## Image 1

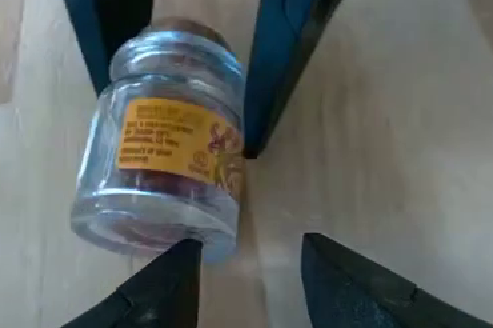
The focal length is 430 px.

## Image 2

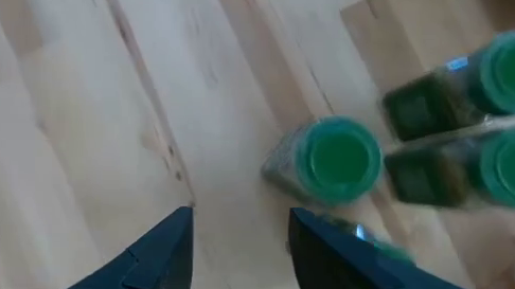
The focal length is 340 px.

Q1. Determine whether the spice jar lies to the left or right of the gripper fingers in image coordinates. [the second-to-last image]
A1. left

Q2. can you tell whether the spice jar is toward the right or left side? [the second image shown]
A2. right

